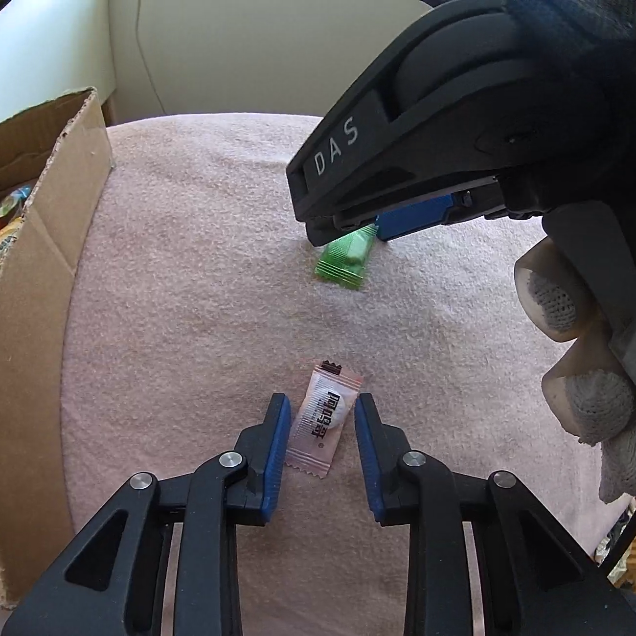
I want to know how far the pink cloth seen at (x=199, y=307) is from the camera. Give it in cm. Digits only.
13.2

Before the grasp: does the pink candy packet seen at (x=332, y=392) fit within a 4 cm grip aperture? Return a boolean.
True

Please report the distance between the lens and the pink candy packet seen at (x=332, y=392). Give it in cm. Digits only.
13.1

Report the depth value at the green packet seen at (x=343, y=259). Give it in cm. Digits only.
15.4

